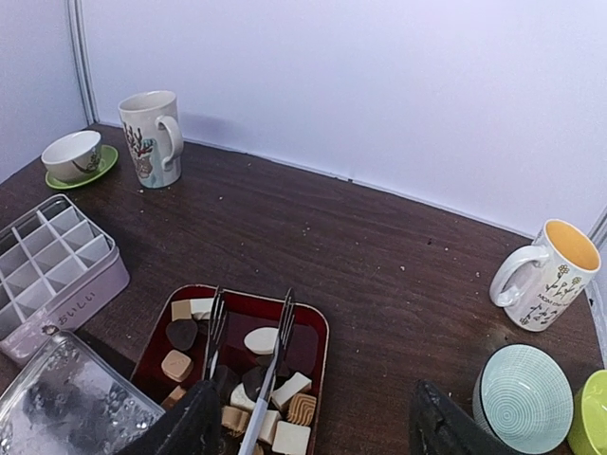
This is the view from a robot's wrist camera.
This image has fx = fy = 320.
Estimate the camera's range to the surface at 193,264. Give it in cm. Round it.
37 centimetres

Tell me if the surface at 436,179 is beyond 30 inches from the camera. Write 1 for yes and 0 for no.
0

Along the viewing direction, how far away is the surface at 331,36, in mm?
431 millimetres

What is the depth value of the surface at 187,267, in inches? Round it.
14 inches

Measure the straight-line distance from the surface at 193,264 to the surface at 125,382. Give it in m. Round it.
0.18 metres

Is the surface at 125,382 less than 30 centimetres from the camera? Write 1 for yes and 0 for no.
1

